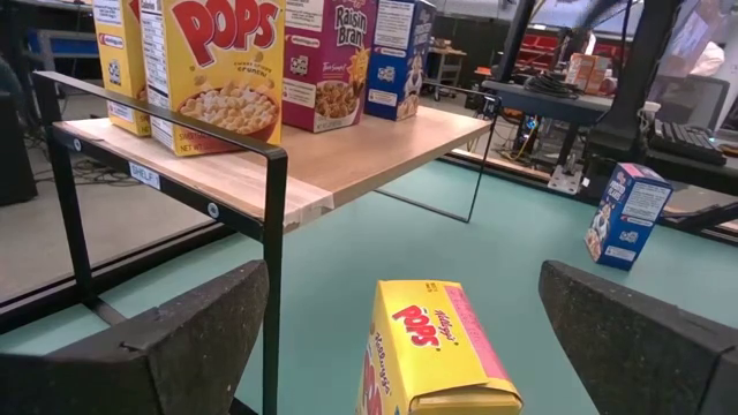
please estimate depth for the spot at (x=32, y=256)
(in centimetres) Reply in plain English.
The distance from the camera to the spot at (x=32, y=256) is 176.7 cm.
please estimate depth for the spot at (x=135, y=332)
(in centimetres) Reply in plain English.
The distance from the camera to the spot at (x=135, y=332) is 6.4 cm.
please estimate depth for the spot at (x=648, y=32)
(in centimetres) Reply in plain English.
The distance from the camera to the spot at (x=648, y=32) is 53.1 cm.
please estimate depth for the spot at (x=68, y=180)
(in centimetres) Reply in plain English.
The distance from the camera to the spot at (x=68, y=180) is 27.0 cm.
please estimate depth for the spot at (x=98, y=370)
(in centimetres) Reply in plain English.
The distance from the camera to the spot at (x=98, y=370) is 4.9 cm.
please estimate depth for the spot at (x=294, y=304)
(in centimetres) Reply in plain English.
The distance from the camera to the spot at (x=294, y=304) is 34.3 cm.
